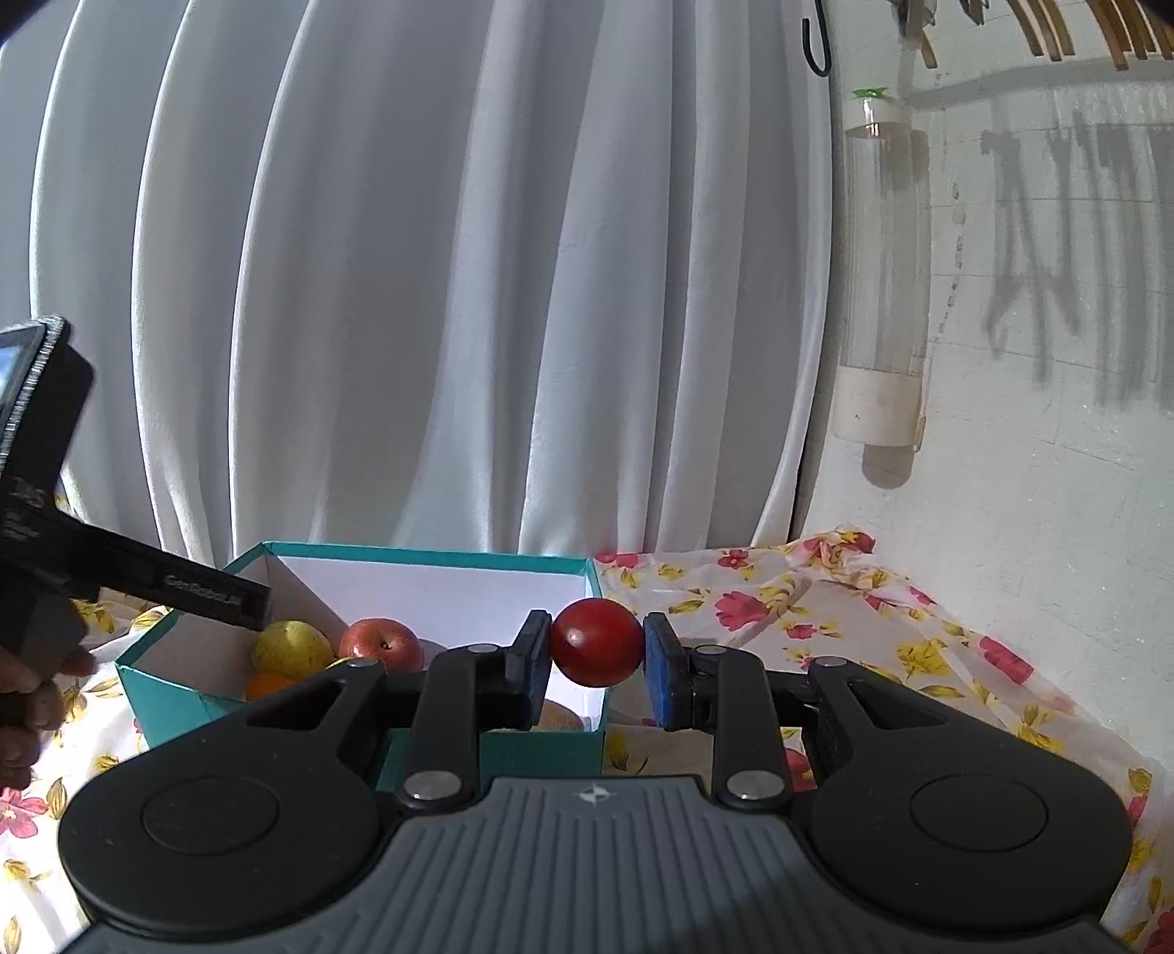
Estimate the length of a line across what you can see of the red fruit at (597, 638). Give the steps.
Physical size ≈ 2.2 cm
Opposite edges: (597, 598), (597, 687)
Size in the image = 687 − 598 = 89 px
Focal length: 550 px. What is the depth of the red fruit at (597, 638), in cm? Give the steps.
Distance = focal length × physical size ÷ size in the image = 550 × 2.2 ÷ 89 = 13.6 cm
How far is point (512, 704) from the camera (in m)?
0.094
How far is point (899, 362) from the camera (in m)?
0.535
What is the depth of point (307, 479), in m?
0.535
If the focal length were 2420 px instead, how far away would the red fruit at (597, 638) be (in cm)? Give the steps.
Distance = focal length × physical size ÷ size in the image = 2420 × 2.2 ÷ 89 = 59.8 cm
